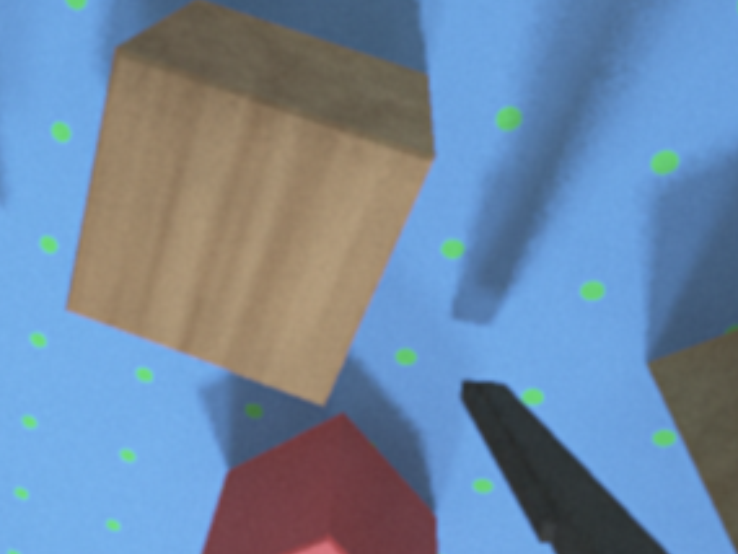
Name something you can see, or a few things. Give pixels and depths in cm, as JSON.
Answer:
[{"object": "block", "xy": [249, 192], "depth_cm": 10.3}]

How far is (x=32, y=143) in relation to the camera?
0.490 ft

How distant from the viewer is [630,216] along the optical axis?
153 mm

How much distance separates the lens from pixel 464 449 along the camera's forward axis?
0.184 m

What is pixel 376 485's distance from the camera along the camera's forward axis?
175mm

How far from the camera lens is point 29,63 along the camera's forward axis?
0.140m
